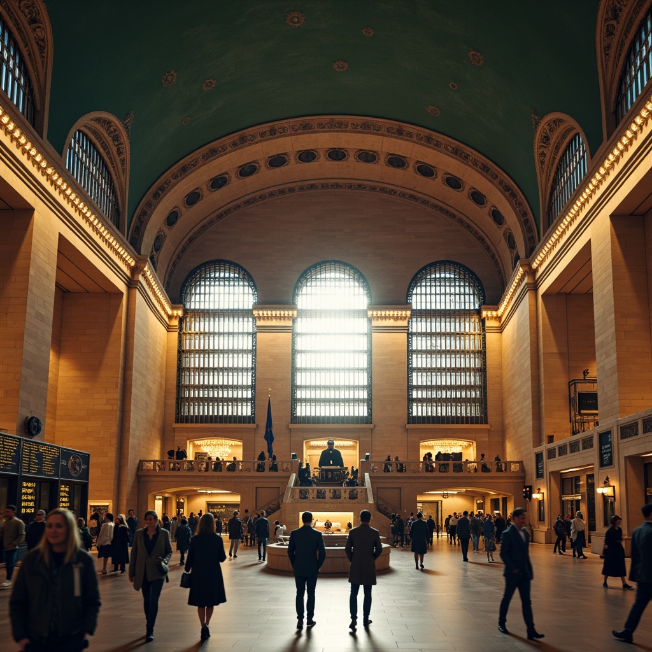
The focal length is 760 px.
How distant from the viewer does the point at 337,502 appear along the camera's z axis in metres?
26.5

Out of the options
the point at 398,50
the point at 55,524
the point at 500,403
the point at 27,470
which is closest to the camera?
the point at 55,524

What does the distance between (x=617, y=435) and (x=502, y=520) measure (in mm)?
6032

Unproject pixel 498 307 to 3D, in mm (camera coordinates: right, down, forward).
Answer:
(8134, -884, 35750)

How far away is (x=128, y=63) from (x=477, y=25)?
1066cm

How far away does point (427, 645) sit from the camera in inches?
301

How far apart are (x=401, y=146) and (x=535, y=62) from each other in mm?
10314

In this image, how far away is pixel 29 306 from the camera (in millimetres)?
19234

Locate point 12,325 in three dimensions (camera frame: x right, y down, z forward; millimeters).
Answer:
(-7796, -8, 18891)

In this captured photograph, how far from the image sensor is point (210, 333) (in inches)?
1442

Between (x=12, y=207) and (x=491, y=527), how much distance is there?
1518 cm

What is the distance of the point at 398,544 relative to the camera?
26.4 meters

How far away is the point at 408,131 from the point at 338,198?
6662mm

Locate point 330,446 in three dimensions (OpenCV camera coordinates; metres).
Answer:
(0.19, 4.72, 29.72)

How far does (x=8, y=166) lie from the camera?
1803cm

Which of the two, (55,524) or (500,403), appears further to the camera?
(500,403)

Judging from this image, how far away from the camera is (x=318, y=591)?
1249 cm

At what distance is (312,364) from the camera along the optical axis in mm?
36406

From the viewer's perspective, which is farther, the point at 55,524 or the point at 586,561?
the point at 586,561

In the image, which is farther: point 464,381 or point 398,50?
point 464,381

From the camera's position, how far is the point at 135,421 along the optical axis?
96.2 feet

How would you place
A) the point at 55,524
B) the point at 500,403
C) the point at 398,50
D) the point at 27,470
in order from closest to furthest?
the point at 55,524, the point at 27,470, the point at 398,50, the point at 500,403

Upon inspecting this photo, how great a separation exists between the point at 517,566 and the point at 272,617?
316 centimetres
